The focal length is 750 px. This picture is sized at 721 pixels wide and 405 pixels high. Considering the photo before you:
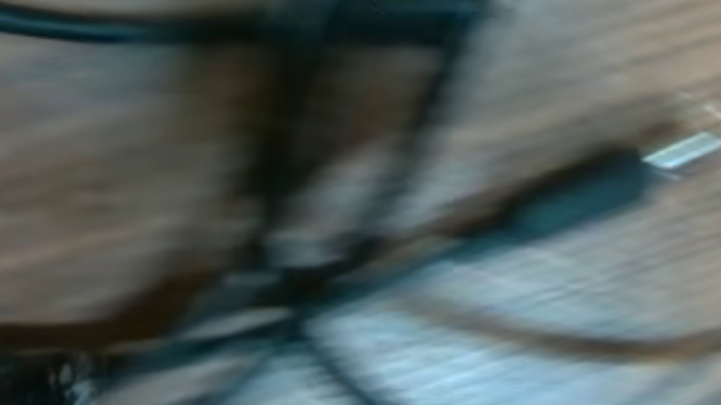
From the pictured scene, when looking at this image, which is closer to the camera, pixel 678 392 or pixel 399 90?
pixel 399 90

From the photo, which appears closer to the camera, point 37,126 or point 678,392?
point 37,126

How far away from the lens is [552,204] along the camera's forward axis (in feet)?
0.453

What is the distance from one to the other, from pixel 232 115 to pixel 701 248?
0.307 feet

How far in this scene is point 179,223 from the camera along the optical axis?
13.5 centimetres

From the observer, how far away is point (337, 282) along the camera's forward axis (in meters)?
0.140

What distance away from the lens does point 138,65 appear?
5.00 inches

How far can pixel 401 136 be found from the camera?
0.133 metres

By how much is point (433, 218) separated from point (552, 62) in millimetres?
36

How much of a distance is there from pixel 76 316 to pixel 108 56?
0.046 metres

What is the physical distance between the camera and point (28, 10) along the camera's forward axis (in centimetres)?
12.4

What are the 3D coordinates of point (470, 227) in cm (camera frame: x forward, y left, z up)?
(13.9, -2.1, -0.5)

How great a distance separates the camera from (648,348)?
5.83 inches

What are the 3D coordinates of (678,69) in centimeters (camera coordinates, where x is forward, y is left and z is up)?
(13.2, -6.0, 2.5)

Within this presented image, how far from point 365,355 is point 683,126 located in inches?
2.94

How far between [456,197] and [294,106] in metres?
0.034

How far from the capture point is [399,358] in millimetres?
145

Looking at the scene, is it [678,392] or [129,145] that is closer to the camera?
[129,145]

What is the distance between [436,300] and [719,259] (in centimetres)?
5.8

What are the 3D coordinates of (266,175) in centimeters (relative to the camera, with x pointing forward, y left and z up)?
(13.4, 1.6, 0.5)

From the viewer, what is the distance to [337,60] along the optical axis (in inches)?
5.05
